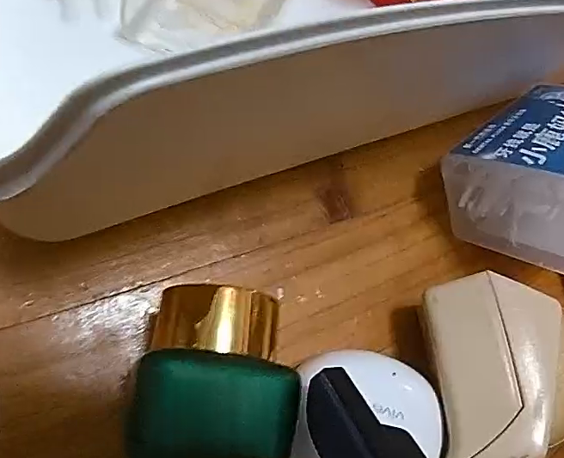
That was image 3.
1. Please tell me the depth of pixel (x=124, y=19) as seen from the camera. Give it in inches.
6.7 in.
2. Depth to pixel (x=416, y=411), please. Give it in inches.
5.4 in.
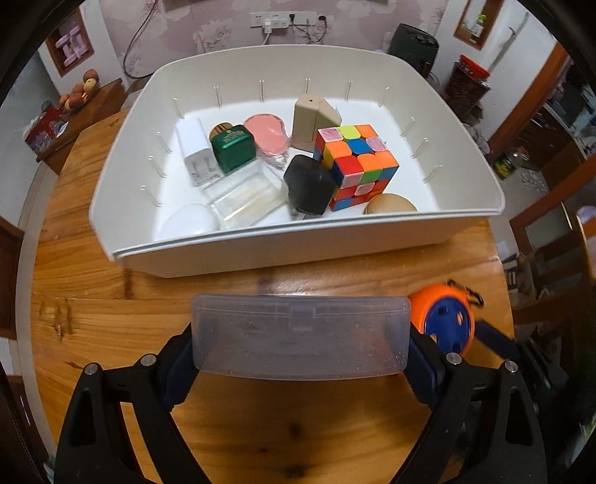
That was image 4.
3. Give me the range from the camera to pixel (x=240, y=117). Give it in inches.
9.6 in.
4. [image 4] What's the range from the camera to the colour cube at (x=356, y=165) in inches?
6.3 in.
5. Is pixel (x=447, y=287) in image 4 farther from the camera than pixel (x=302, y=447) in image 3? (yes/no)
Yes.
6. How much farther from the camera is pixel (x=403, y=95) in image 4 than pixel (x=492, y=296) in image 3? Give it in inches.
3.1 in.
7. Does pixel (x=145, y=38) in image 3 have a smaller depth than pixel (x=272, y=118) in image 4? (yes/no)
Yes.
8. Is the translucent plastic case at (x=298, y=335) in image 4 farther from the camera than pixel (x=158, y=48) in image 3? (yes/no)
No.
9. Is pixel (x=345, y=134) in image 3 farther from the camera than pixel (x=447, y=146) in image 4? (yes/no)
No.
